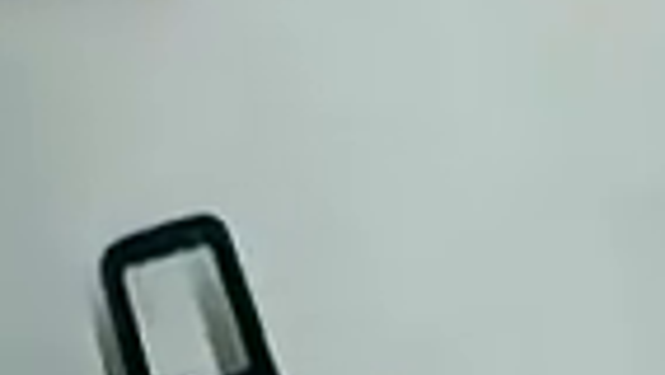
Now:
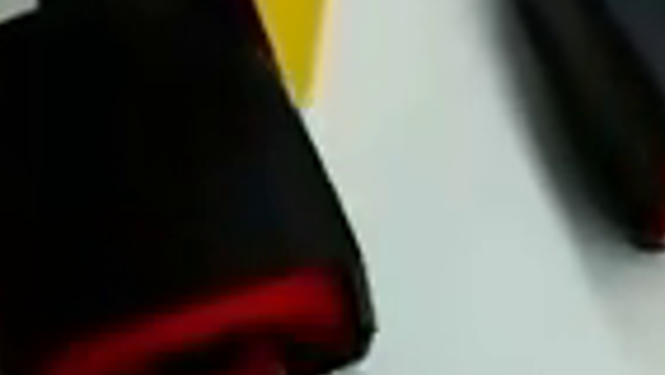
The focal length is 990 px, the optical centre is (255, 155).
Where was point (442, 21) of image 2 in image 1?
out of view
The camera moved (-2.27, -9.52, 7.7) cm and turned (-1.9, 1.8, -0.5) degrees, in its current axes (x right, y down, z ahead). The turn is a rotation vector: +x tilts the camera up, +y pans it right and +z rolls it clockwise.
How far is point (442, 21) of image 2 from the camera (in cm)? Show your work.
Match in image 1: out of view, so can't triangulate
Depth by eye ≈ 18.6 cm
